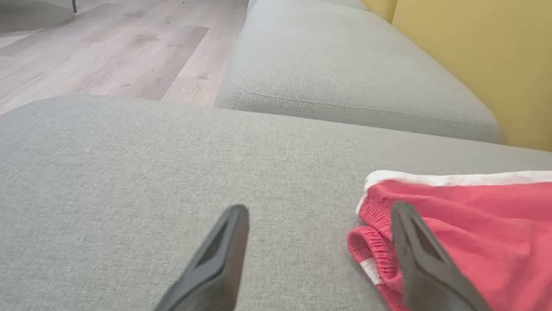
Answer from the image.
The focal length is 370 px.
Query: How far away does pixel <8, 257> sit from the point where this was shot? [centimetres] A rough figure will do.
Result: Approximately 24 cm
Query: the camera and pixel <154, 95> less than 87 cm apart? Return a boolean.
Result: False
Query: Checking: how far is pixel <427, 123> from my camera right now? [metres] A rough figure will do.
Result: Approximately 0.65 m
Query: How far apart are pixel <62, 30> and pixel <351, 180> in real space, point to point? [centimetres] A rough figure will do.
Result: Approximately 204 cm
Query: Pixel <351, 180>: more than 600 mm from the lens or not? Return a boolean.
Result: False
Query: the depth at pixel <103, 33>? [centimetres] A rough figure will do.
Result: Approximately 199 cm
